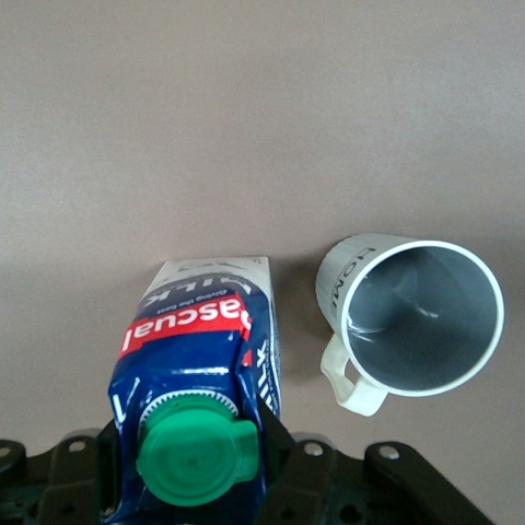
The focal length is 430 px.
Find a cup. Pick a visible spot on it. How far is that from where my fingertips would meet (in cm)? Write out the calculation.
Where the fingertips would meet: pixel (198, 427), depth ≈ 16.4 cm
Cup: pixel (412, 306), depth ≈ 30.1 cm
Ahead = object depth - fingertip depth = 30.1 - 16.4 = 13.7 cm
Right of the fingertips ≈ 14.4 cm
Down from the fingertips ≈ -3.4 cm
Distance = √(ahead² + right² + down²) = √(13.7² + 14.4² + (-3.4)²) = 20.2 cm
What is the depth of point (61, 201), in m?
0.307
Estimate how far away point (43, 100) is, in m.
0.297
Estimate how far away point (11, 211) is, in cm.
31.0
